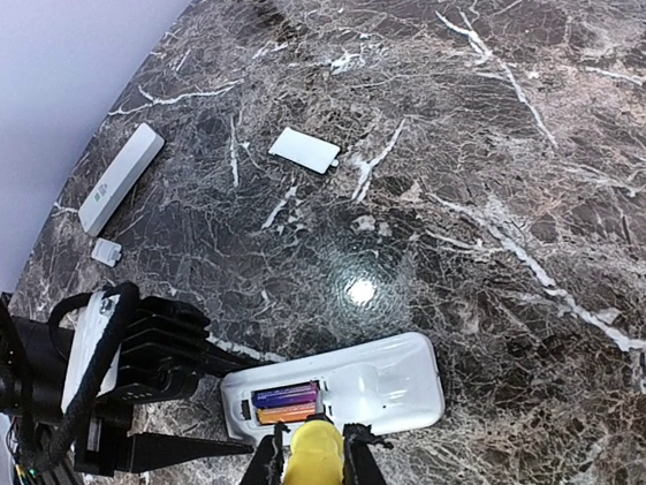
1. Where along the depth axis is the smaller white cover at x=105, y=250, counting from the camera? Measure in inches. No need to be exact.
~15 in
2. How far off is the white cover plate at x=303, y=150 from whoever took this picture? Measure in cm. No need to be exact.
~29 cm
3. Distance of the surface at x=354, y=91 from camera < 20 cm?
No
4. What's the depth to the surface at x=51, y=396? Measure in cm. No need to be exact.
~15 cm
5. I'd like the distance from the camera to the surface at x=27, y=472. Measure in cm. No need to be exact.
~32 cm
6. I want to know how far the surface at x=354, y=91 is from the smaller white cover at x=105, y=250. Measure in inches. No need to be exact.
~12 in
